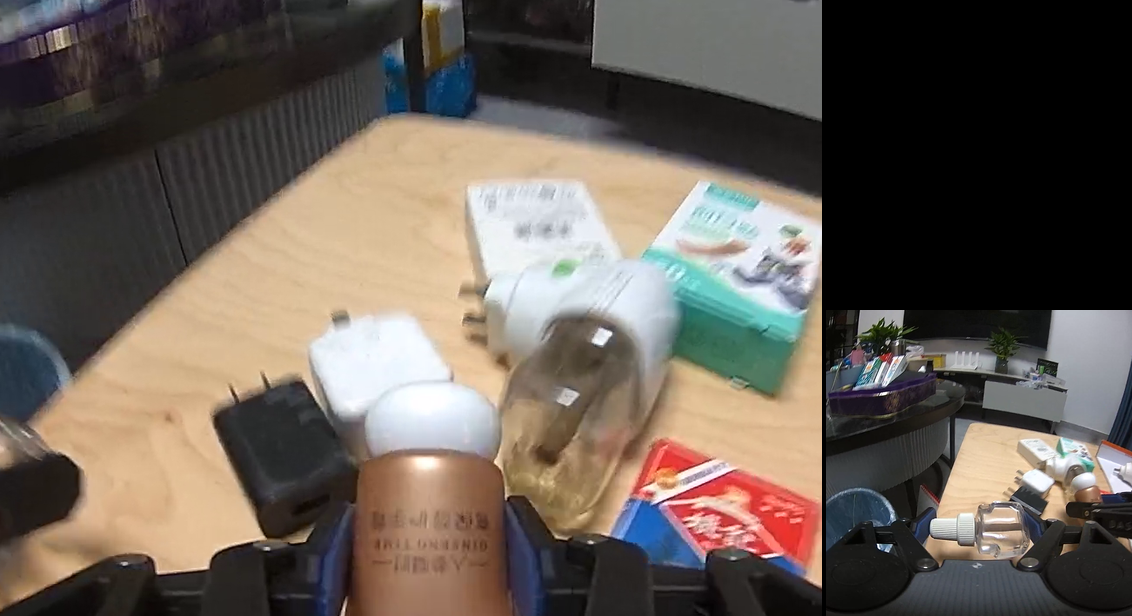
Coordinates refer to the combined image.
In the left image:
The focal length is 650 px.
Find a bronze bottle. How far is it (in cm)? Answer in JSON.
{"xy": [427, 584], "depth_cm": 11.0}
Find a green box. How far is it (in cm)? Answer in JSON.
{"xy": [737, 280], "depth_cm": 22.0}
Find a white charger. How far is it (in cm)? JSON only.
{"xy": [372, 362], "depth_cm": 19.7}
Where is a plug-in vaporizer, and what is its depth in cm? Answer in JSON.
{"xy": [582, 348], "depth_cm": 17.1}
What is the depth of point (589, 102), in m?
1.376
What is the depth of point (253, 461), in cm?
18.4
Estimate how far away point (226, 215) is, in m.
0.488
